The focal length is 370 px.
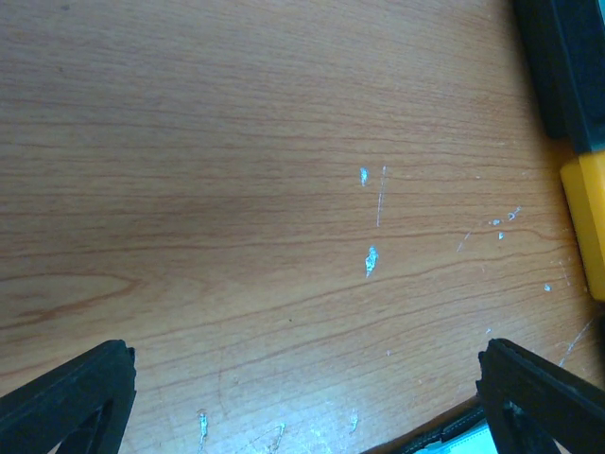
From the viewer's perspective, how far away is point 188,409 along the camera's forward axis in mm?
125

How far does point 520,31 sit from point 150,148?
248 millimetres

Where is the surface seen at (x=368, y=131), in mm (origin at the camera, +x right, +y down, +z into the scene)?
(32, -44, 171)

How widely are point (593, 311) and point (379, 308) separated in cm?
20.8

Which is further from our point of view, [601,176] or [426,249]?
[601,176]

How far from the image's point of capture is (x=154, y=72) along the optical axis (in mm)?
125

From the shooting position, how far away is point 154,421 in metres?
0.120

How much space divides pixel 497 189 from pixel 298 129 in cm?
13.7

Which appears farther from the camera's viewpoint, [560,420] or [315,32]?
[315,32]

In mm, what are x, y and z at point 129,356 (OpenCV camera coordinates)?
(-44, 33, 95)

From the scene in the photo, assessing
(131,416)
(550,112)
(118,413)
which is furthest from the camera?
(550,112)

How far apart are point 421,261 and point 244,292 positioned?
9.4cm

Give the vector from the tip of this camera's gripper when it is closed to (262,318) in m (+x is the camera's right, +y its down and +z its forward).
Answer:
(-0.015, -0.001, 0.045)

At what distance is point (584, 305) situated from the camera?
0.264 m

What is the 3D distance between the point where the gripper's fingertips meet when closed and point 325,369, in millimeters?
63

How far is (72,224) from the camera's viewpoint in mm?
111

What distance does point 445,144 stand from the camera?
0.197 metres

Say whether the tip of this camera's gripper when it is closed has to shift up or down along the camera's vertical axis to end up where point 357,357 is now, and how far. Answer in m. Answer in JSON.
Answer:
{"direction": "down", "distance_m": 0.022}

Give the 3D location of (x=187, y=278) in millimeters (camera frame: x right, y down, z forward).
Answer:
(-38, 17, 127)

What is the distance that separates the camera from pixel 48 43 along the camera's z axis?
11.0cm

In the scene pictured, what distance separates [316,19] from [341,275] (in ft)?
0.366

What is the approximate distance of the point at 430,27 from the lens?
0.643 ft

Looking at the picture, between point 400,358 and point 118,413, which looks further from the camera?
point 400,358

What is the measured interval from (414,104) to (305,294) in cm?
11.2

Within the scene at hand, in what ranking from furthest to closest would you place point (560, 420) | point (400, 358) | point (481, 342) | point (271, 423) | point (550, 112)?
1. point (550, 112)
2. point (481, 342)
3. point (400, 358)
4. point (271, 423)
5. point (560, 420)

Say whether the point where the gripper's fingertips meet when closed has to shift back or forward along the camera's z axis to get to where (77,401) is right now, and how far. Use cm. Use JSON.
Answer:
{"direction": "back", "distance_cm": 2.2}

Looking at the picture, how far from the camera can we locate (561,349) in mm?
245
